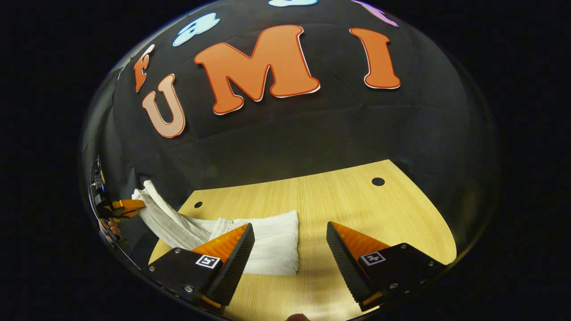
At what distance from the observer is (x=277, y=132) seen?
50.6cm

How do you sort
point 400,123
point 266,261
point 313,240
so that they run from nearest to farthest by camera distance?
1. point 266,261
2. point 313,240
3. point 400,123

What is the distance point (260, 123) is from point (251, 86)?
0.499 ft

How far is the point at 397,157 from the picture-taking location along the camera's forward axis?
562mm

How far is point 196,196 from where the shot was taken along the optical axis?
70.6 centimetres

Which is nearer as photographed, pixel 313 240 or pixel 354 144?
pixel 313 240

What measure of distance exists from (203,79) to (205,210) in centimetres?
63.4

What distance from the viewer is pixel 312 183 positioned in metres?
0.605

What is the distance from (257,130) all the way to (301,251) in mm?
475

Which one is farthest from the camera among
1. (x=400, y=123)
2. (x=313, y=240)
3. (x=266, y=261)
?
(x=400, y=123)

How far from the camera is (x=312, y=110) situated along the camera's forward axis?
0.441 metres

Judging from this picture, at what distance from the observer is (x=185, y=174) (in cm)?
67.2

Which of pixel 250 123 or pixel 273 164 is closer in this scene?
pixel 250 123

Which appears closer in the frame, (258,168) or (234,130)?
(234,130)

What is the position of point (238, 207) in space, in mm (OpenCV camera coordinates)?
(-202, 210, 559)

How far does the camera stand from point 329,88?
38.1cm

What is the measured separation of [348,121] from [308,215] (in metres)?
0.403

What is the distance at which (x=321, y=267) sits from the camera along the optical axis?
0.269 m

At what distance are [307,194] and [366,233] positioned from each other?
29.1 centimetres

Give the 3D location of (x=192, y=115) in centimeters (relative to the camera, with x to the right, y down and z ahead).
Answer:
(-37.1, -21.6, 44.2)

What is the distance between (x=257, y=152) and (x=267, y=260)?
0.445 meters

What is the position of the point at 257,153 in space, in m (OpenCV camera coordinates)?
(-0.118, -0.049, 0.577)

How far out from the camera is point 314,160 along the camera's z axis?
59.7 cm
